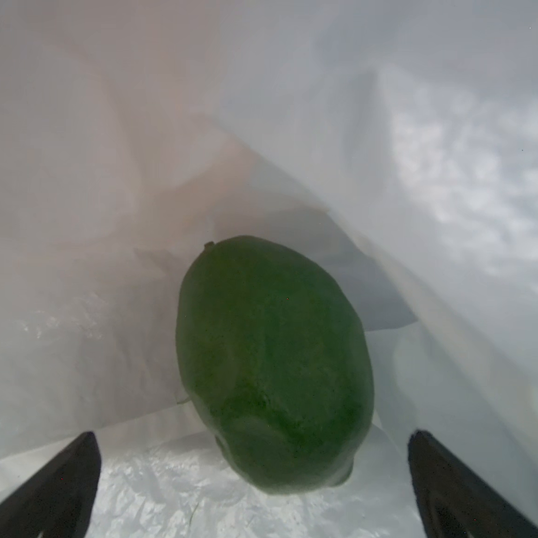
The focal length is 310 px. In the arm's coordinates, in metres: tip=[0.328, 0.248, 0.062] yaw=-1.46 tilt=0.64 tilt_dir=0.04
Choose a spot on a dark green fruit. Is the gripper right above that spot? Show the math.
Dark green fruit: pixel (272, 367)
Going straight down, the gripper lands at: (250, 446)
Gap right in the image ≈ 0.007 m
Gap up in the image ≈ 0.022 m
Image right, in the arm's axes = (cos(yaw), sin(yaw)) = (cos(-1.46), sin(-1.46)) = (0.111, -0.994)
Image up, in the arm's axes = (-sin(yaw), cos(yaw)) = (0.994, 0.111)
Move = gap right · image right + gap up · image up = 0.007 · (0.111, -0.994) + 0.022 · (0.994, 0.111) = (0.023, -0.005) m
Target = tip + move = (0.328, 0.248) + (0.023, -0.005) = (0.351, 0.243) m
Length of the move = √(0.023² + (-0.005)²) = 0.024 m
Lined up (within 0.02 m)? 0.024 ≥ 0.02, so no
